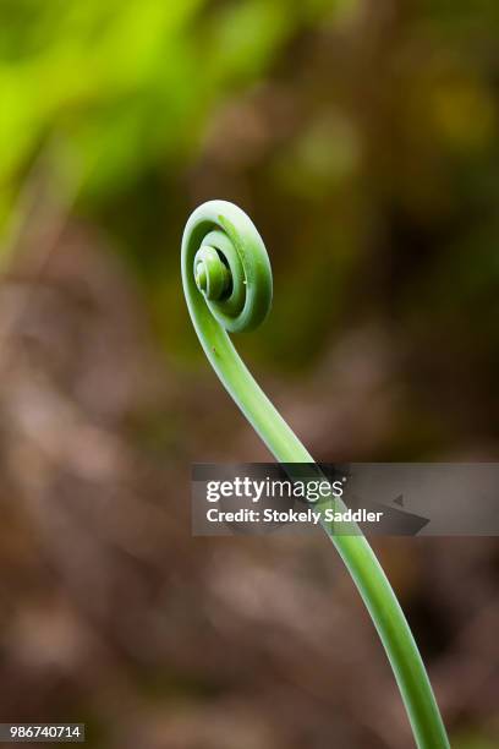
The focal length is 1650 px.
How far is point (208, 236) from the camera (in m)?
0.323
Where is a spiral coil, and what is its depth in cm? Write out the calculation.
Position in the image: (226, 266)
Endpoints: (207, 203), (247, 329)
Apparent span = sqrt((247 - 207)**2 + (329 - 203)**2) = 132 px
Actual span ~ 2.5 cm
Depth = focal length * actual span / apparent span = 1650 * 2.5 / 132 = 31.2 cm
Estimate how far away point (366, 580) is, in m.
0.268
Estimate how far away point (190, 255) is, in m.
0.322
